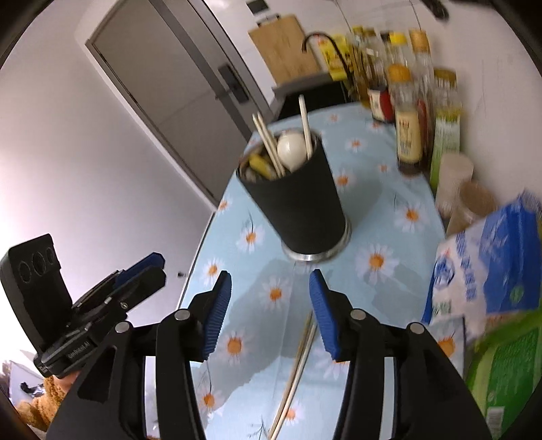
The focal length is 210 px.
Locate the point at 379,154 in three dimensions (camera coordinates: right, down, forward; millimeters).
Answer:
(235, -147, 377)

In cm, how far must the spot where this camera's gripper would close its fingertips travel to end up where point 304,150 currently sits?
17.6

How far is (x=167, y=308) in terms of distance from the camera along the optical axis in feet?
4.62

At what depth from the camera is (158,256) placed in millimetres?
169

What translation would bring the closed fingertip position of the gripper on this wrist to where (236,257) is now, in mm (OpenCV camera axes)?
(-62, 26, 253)

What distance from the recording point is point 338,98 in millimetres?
886

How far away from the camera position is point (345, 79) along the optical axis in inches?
30.94

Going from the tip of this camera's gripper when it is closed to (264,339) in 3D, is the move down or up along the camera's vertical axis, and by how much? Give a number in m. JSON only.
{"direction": "down", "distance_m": 0.126}

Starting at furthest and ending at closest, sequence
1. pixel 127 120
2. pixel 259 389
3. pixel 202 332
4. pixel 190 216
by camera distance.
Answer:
pixel 190 216, pixel 127 120, pixel 259 389, pixel 202 332

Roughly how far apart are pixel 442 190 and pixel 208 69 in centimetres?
128.4

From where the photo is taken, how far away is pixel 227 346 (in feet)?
0.90

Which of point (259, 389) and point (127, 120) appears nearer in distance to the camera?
point (259, 389)

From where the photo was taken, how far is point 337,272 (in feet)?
0.91

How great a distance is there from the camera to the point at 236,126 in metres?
1.26

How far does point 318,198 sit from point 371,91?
0.39m

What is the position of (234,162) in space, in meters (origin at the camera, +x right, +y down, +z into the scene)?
(-0.258, -0.468, 1.526)

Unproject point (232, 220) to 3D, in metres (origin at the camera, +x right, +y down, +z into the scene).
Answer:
(-0.079, -0.009, 0.456)

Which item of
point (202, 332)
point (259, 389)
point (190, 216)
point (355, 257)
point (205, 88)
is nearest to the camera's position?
point (202, 332)

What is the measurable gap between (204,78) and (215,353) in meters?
1.34

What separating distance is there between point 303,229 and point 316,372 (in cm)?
18.4

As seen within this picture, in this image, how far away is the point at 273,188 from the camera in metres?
0.21

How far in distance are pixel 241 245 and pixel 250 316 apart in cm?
14.5

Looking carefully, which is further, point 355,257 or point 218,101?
point 218,101

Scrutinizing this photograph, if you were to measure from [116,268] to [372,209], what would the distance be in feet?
4.80

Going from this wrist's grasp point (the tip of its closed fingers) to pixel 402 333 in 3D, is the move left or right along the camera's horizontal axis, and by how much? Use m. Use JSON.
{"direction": "right", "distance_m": 0.053}

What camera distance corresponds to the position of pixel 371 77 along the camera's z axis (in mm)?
364

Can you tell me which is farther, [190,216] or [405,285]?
[190,216]
